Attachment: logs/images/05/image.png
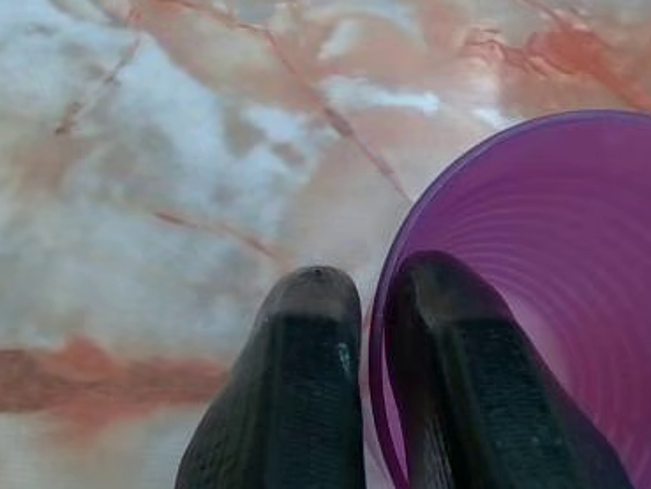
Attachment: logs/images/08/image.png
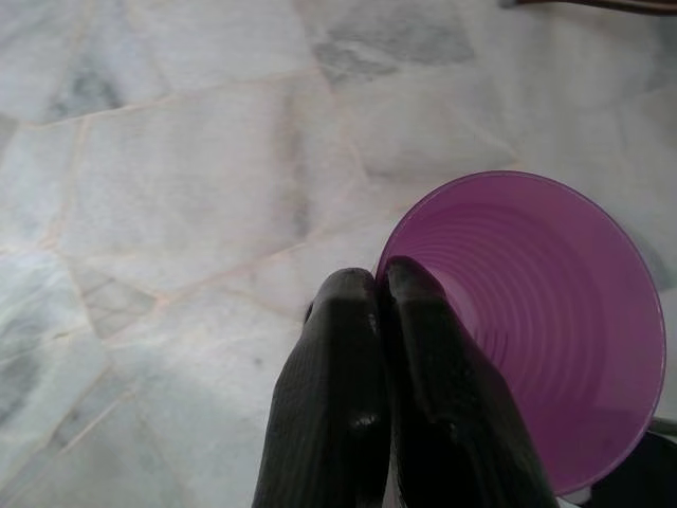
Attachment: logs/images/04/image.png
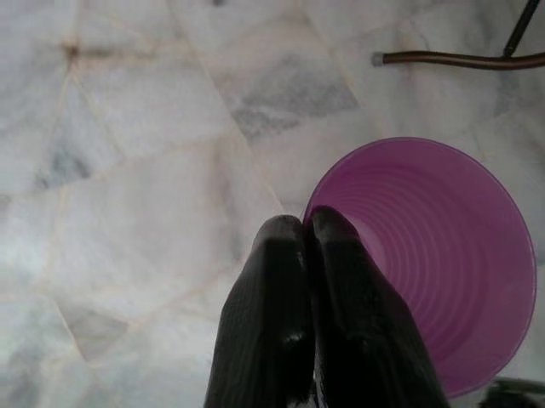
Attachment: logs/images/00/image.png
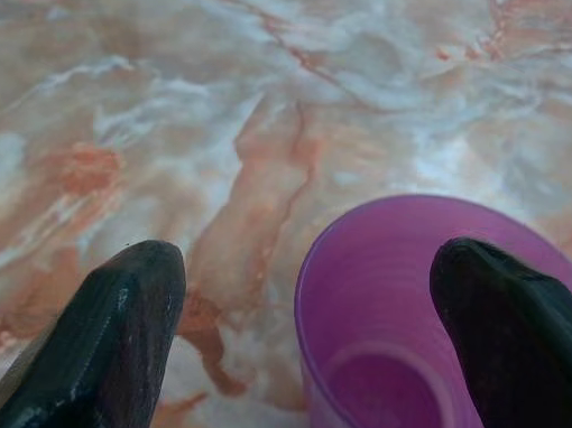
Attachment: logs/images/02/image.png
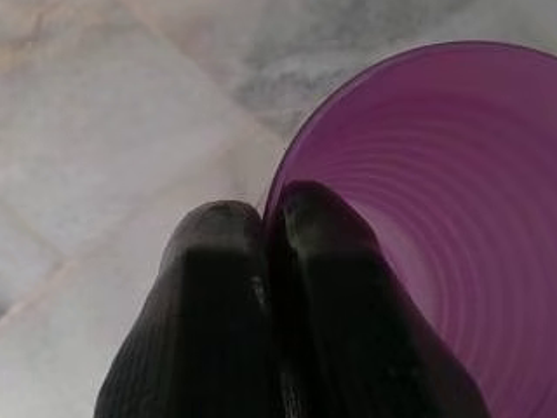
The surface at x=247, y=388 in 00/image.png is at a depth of 0.177m.
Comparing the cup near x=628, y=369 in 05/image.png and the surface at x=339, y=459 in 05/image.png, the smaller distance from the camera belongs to the surface at x=339, y=459 in 05/image.png.
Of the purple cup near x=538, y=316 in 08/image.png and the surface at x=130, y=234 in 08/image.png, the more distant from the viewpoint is the surface at x=130, y=234 in 08/image.png.
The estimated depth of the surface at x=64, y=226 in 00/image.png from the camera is 0.228m.
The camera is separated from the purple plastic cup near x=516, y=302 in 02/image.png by 0.142m.
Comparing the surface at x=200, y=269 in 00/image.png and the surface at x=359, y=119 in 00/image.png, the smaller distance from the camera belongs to the surface at x=200, y=269 in 00/image.png.
